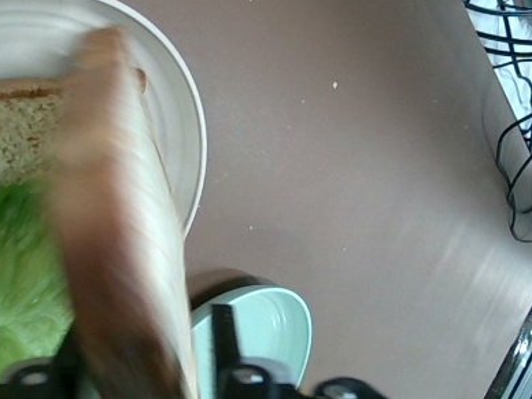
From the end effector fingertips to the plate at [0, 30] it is 14 cm.
